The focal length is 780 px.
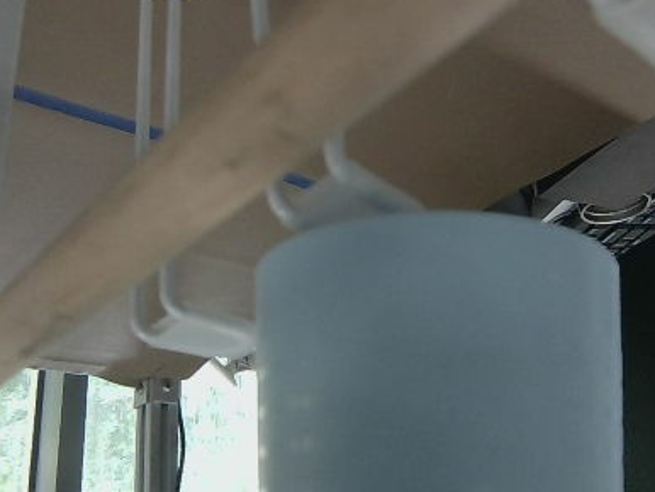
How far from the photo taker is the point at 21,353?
138mm

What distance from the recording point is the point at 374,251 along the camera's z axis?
0.12m

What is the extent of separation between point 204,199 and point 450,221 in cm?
3.9

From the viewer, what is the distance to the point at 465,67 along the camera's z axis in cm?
36.0

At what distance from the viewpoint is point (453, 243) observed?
11.5 centimetres

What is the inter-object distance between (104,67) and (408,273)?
266 mm

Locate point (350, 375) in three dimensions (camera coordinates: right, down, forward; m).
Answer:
(0.003, 0.019, 0.115)

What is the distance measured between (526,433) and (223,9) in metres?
0.24

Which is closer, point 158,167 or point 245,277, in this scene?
point 158,167

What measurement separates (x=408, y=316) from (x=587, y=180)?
0.47 meters

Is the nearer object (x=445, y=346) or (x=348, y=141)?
(x=445, y=346)

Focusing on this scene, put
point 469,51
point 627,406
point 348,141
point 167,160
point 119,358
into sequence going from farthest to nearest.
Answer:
point 119,358 → point 627,406 → point 348,141 → point 469,51 → point 167,160

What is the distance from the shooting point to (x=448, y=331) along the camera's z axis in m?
0.11

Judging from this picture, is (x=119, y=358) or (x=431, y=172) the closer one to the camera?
(x=431, y=172)

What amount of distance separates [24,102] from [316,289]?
0.29 m

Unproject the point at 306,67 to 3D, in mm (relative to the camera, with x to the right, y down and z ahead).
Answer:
(-2, -18, 76)

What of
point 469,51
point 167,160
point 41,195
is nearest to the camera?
point 167,160

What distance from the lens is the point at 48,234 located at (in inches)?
19.07

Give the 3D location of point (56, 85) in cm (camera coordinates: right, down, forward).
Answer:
(-12.0, -7.2, 35.3)

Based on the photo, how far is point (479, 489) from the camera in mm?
110

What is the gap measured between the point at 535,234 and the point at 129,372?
675mm

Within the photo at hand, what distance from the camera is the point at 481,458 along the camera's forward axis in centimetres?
11.1

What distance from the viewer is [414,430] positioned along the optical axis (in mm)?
111
